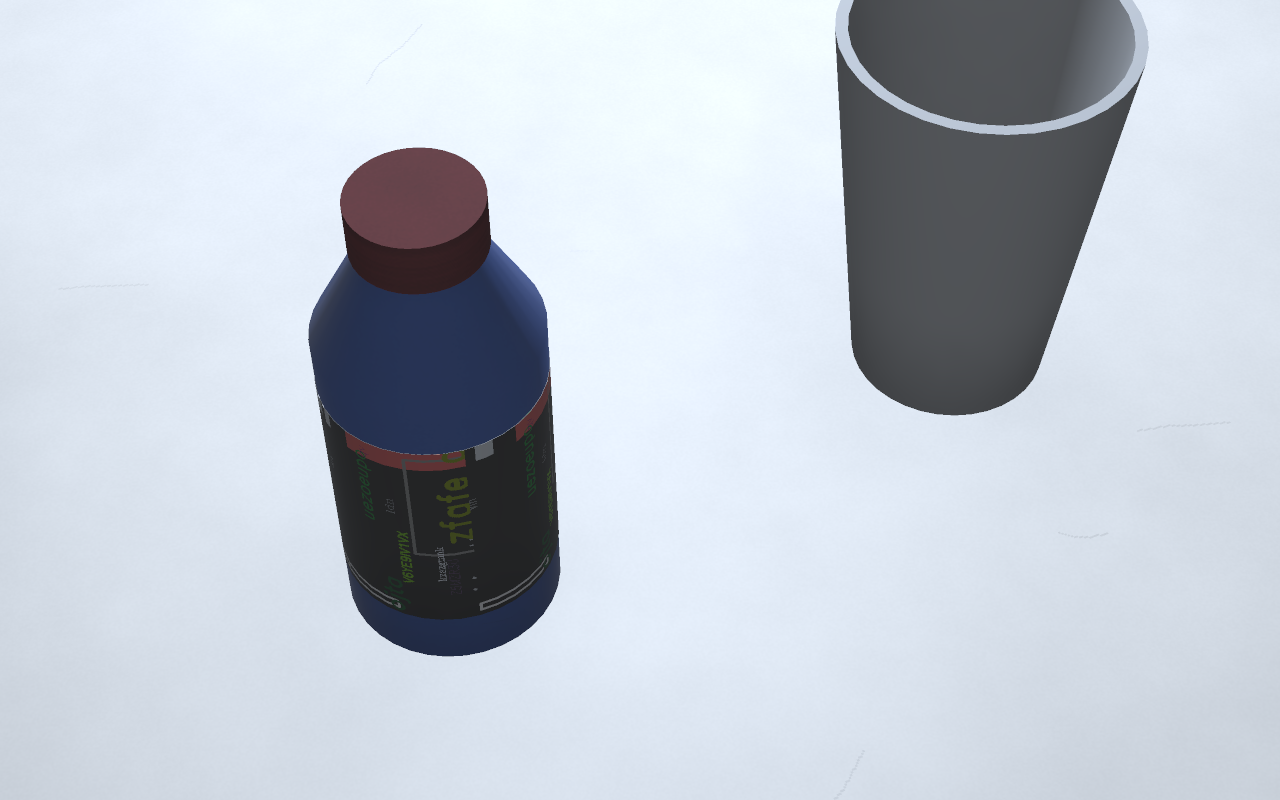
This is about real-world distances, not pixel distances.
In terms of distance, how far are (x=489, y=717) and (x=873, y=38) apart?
0.188m

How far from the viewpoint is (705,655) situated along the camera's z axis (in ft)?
1.740

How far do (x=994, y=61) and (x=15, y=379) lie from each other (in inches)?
10.55

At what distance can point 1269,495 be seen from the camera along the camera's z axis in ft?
1.843

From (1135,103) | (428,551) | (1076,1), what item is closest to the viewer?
(428,551)

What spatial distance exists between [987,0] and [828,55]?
130 mm

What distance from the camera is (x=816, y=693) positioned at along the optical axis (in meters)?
0.523

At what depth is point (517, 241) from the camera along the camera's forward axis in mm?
623

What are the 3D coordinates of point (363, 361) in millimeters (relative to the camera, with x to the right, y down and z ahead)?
(-58, -8, 464)

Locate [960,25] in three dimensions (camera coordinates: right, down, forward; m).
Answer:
(0.080, -0.093, 0.554)

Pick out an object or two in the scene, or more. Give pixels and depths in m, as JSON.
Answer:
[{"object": "cup", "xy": [972, 194], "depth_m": 0.510}]

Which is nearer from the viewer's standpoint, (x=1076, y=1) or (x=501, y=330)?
(x=501, y=330)

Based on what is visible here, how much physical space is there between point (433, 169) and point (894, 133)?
0.111 m

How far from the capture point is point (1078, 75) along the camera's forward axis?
21.53 inches

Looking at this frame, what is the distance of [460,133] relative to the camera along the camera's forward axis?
65.4 centimetres

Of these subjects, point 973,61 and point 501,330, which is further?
point 973,61

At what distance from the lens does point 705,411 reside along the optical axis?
0.581 m

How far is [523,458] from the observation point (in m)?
0.490
